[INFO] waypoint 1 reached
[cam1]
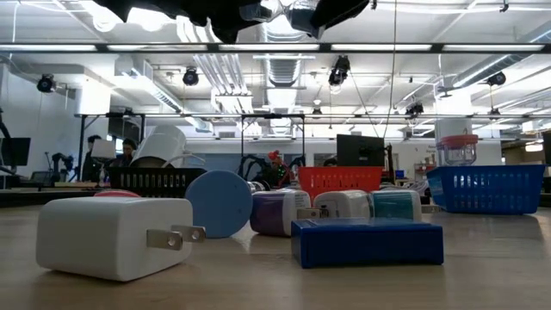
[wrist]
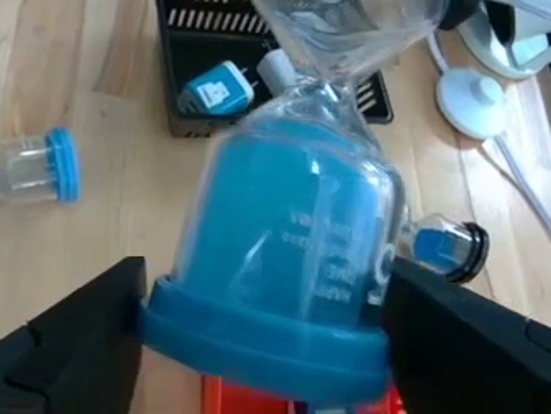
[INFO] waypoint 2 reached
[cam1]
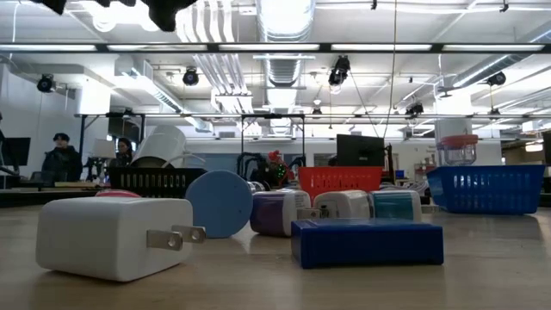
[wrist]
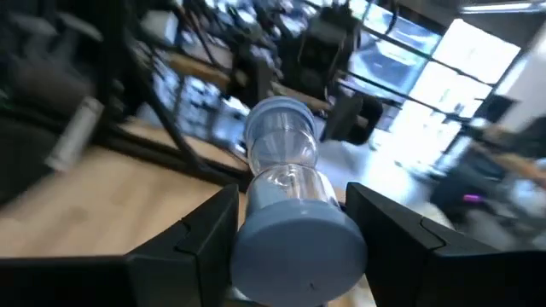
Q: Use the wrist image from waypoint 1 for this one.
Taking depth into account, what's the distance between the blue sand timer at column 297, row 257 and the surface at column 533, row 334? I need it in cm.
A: 3.3
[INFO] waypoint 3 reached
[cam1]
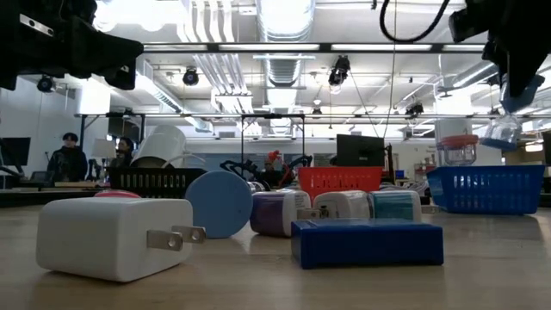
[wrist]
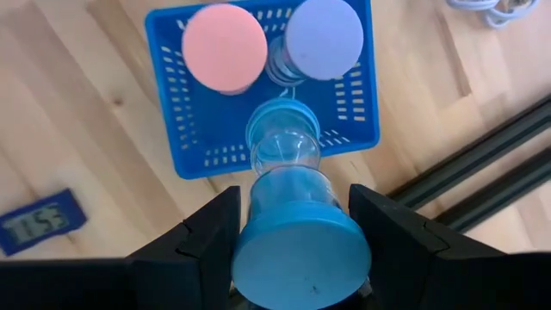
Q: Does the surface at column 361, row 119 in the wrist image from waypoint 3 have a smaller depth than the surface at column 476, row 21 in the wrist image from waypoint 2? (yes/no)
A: yes
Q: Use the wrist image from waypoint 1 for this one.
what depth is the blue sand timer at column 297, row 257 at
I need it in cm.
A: 7.9
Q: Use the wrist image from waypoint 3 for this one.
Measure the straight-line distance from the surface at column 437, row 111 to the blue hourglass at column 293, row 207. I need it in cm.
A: 25.8
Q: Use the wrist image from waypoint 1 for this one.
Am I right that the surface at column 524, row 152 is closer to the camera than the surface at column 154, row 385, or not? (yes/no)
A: no
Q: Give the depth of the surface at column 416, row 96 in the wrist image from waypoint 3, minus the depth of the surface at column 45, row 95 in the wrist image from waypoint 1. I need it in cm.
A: -5.3
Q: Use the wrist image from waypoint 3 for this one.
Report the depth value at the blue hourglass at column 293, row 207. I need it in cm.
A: 8.0
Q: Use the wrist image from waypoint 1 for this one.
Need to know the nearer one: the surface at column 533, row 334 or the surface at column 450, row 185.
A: surface at column 533, row 334
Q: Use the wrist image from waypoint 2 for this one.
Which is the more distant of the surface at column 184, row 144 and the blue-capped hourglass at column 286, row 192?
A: surface at column 184, row 144
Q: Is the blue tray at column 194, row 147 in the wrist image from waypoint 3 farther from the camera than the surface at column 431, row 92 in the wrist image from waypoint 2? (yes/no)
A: no
